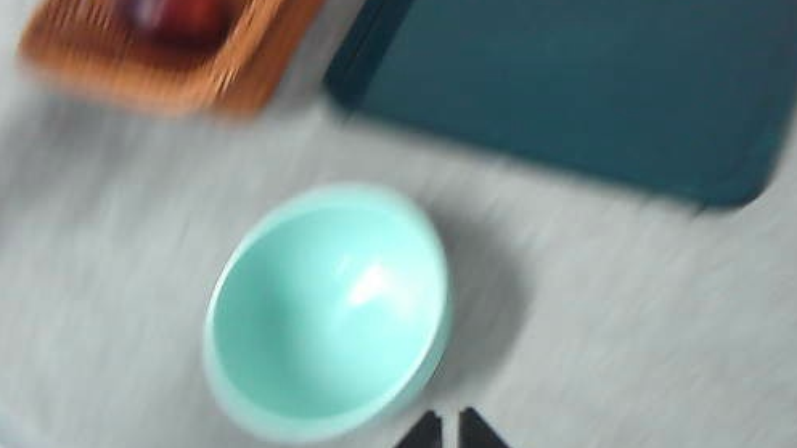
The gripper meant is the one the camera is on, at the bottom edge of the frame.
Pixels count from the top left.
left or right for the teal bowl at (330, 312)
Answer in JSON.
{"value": "left"}
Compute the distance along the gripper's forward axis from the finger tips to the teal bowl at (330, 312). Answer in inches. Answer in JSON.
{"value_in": 9.7}
